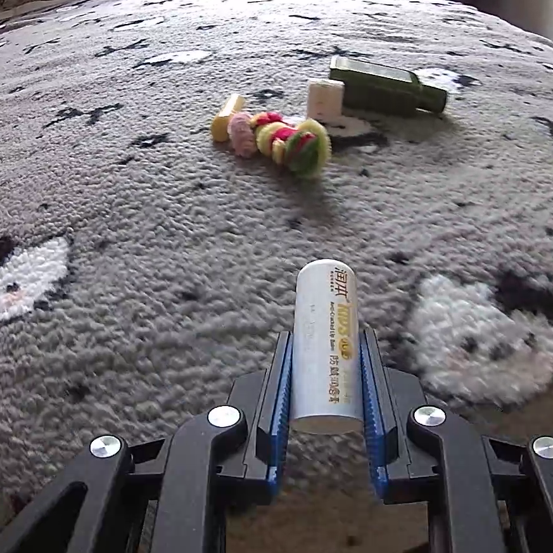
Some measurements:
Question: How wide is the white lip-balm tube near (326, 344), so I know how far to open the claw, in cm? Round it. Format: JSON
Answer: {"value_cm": 2}

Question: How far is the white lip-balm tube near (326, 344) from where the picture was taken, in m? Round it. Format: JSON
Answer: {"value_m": 0.10}

